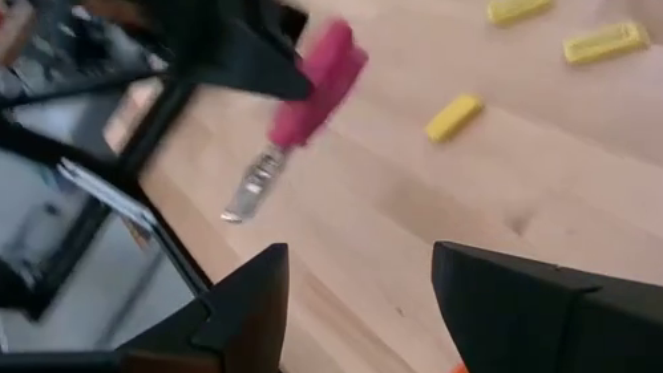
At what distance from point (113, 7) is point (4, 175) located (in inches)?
140.43

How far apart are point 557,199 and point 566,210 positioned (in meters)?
0.011

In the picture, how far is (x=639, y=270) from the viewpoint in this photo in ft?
0.974

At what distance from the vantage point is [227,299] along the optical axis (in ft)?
0.238

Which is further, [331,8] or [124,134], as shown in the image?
[124,134]

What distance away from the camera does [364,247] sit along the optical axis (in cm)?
42.1

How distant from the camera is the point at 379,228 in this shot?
419 mm

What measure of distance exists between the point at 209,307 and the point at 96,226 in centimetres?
71.4

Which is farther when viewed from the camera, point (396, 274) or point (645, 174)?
point (396, 274)

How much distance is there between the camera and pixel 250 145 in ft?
1.863

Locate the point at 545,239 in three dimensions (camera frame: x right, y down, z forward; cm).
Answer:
(16.6, 4.1, 33.6)

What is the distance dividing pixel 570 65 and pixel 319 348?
34.0 centimetres

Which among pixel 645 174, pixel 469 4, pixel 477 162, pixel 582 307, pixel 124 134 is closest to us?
pixel 582 307

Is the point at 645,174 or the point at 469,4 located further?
the point at 469,4

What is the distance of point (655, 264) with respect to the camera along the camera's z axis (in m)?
0.293

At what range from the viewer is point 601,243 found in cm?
31.5

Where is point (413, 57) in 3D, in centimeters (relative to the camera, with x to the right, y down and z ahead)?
(8.9, -14.0, 47.1)

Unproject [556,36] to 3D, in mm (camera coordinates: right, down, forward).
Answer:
(202, -135, 391)

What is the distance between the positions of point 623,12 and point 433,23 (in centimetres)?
17.6

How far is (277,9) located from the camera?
0.244 m

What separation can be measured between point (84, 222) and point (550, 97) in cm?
69.1

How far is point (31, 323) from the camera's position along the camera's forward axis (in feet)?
2.261

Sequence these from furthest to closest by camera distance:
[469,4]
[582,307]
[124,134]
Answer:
[124,134]
[469,4]
[582,307]
